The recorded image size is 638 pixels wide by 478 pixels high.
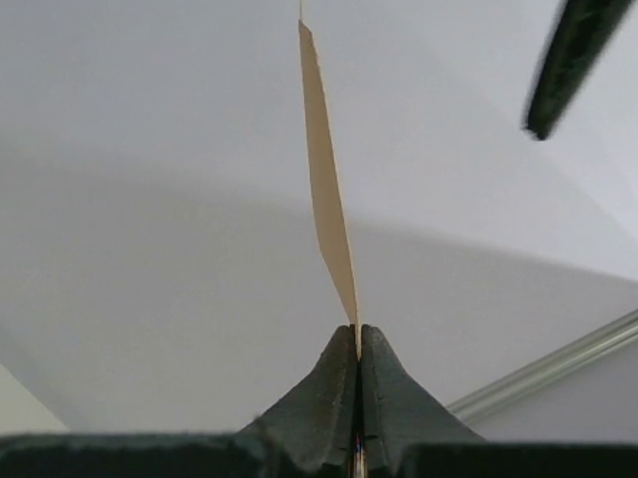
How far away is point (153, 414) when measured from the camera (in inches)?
29.52

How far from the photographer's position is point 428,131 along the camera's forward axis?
2.137ft

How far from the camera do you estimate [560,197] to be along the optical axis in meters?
0.731

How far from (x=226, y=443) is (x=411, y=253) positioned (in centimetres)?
69.9

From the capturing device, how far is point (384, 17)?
0.584 metres

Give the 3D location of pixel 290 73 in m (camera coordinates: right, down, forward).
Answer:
(-0.029, -0.171, 0.594)

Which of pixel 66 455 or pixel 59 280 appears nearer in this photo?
pixel 66 455

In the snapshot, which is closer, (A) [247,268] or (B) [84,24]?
(B) [84,24]

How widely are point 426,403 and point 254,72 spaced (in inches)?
21.28

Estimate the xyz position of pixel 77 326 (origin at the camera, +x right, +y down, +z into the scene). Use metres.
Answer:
(-0.282, 0.103, 0.670)

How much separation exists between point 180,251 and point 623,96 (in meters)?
0.576

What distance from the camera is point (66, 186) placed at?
1.958ft

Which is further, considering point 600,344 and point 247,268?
point 600,344

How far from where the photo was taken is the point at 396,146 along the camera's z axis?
650 millimetres

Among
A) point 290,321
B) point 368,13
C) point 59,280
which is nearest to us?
point 368,13

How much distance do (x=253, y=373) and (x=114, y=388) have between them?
175mm

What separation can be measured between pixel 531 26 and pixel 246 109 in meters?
0.330

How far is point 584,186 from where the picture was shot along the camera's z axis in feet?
2.399

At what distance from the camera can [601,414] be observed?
79.5cm

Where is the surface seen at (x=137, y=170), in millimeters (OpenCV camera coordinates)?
(-189, -71, 605)

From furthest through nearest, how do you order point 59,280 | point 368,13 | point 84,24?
point 59,280 → point 368,13 → point 84,24

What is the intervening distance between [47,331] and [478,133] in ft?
1.832

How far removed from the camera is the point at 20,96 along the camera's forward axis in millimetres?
552
